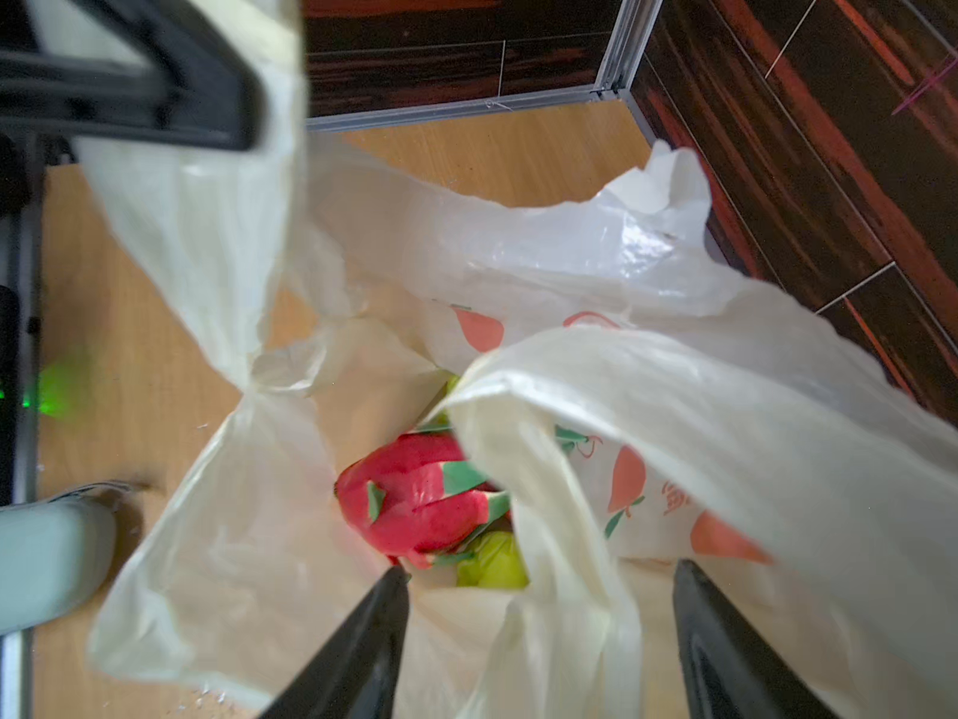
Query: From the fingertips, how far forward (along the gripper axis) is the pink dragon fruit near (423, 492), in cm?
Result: 15.1 centimetres
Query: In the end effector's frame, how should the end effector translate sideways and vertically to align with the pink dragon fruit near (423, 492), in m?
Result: left by 0.077 metres, down by 0.120 metres
